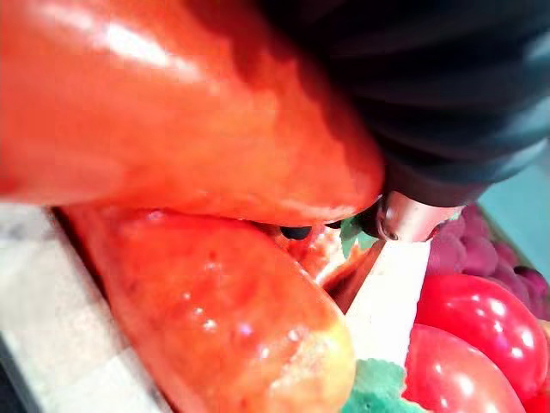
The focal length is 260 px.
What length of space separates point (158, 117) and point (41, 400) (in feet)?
0.204

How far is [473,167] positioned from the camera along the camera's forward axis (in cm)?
6.5

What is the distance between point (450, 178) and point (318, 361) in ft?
0.188

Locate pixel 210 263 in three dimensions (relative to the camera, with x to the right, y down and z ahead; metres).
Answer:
(-0.018, 0.012, 0.064)

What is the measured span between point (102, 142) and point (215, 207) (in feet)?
0.086

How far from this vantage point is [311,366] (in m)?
0.062

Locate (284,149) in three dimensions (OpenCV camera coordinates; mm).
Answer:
(0, -16, 62)

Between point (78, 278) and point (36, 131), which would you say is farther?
point (78, 278)

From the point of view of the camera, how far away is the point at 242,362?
0.057m

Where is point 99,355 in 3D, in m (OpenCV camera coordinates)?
(-0.043, 0.033, 0.061)

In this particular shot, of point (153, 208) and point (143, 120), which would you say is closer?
point (143, 120)

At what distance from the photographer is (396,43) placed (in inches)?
1.96

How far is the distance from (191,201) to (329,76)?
0.046 metres

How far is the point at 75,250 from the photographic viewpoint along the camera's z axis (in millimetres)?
71

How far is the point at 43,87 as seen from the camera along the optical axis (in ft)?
0.125

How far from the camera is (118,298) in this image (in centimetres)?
6.5

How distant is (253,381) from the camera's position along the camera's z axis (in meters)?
0.057

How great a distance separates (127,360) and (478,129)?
0.317 feet

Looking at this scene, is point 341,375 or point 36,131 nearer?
point 36,131

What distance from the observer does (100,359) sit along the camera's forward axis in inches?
2.41

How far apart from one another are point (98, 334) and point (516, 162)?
0.109 metres
